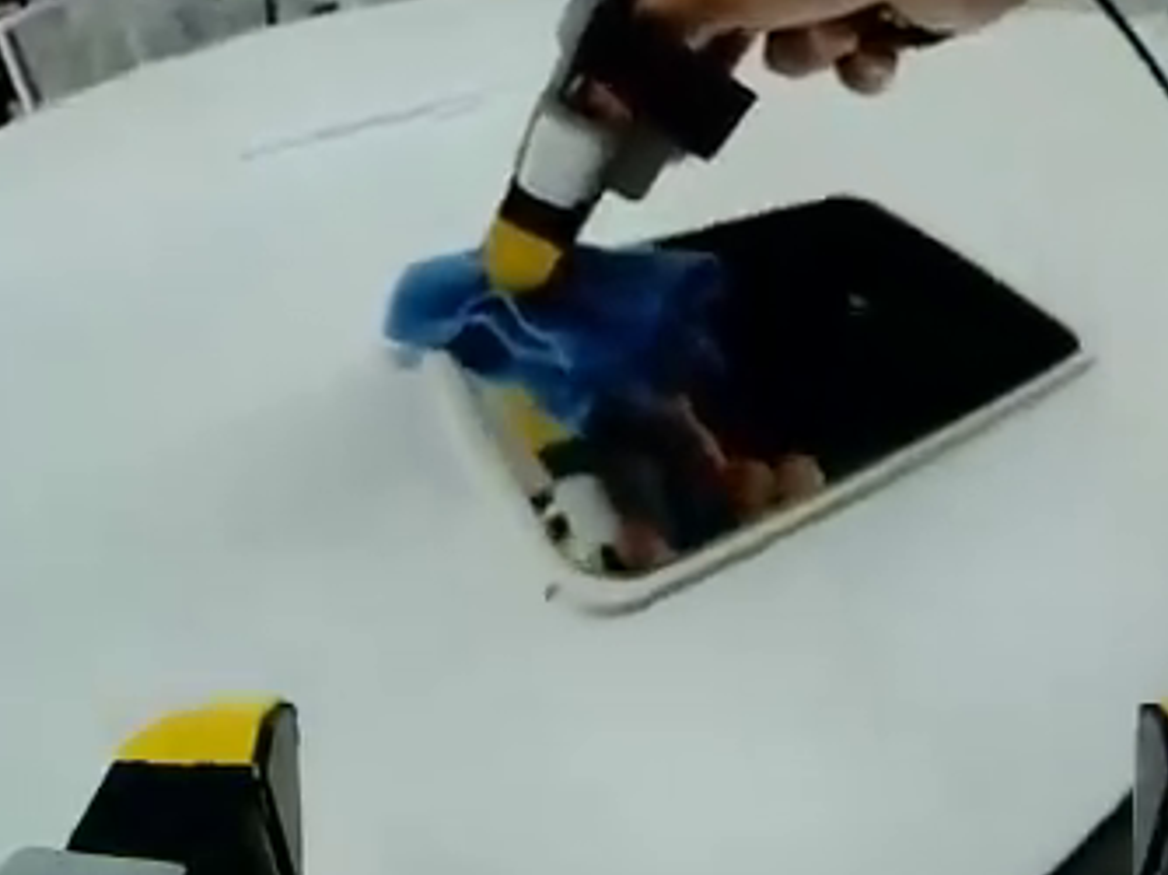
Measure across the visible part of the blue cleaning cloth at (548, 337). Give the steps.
Physical span ≈ 12.6 cm
Edge pixels: (385, 330), (714, 345)
Span in the image = √((714 − 385)² + (345 − 330)²) = 329 px
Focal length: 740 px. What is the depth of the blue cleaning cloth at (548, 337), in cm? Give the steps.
Distance from the camera = focal length × physical span ÷ span in the image = 740 × 12.6 ÷ 329 = 28.3 cm
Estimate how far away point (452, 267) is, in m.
0.270
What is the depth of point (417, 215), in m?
0.373
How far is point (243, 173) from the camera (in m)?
0.433
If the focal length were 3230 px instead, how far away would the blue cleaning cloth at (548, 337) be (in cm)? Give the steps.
Distance from the camera = focal length × physical span ÷ span in the image = 3230 × 12.6 ÷ 329 = 123.7 cm
